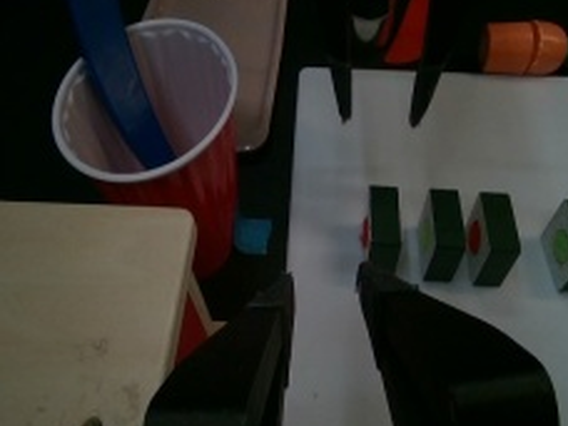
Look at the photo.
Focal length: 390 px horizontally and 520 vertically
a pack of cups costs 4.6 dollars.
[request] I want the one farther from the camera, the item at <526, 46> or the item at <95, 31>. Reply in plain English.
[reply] the item at <526, 46>
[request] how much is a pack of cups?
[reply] a pack of cups costs 4.6 dollars.
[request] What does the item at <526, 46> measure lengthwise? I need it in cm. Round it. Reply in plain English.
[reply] It's 7 cm long.
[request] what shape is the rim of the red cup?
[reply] round
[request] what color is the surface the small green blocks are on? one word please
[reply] white
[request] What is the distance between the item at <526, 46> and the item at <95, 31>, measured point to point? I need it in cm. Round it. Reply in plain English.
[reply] Looks like 32 cm.
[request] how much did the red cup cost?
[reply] i can't tell what the red cup cost from the photo.
